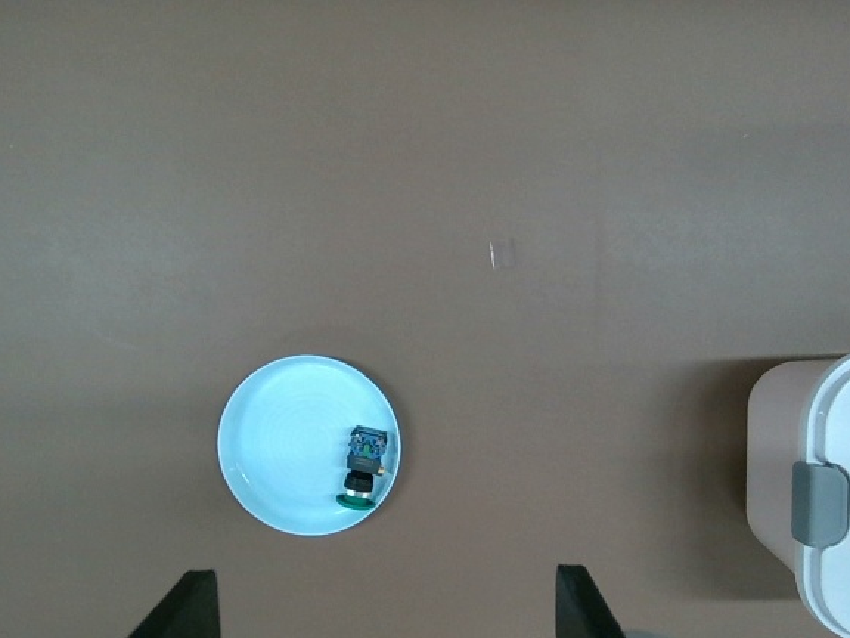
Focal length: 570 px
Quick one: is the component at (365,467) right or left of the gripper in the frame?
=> left
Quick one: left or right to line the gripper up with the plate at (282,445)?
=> left
